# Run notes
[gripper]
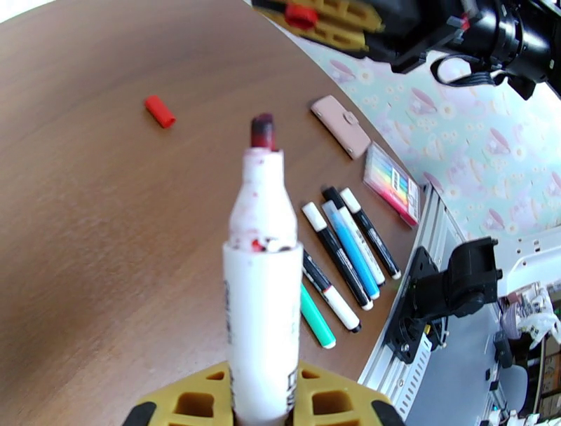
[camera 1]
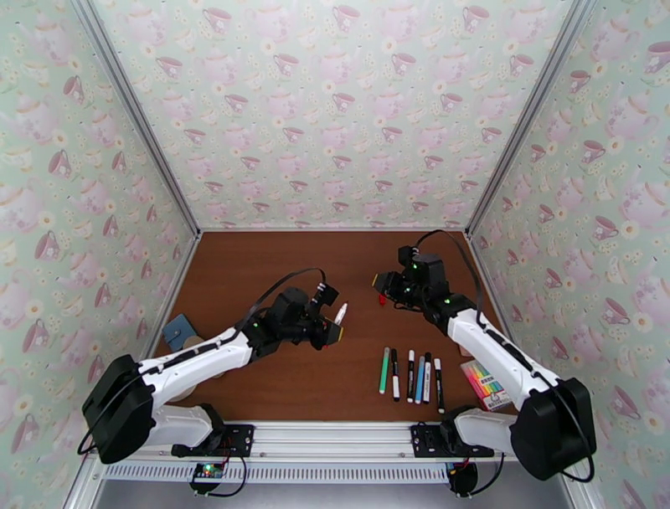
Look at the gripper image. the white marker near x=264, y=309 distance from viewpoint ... 5.1 centimetres.
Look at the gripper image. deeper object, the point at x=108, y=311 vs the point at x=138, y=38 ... The point at x=138, y=38.
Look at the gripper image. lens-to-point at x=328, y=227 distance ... 33.4 centimetres.
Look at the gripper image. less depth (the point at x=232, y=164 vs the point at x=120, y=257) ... The point at x=120, y=257.
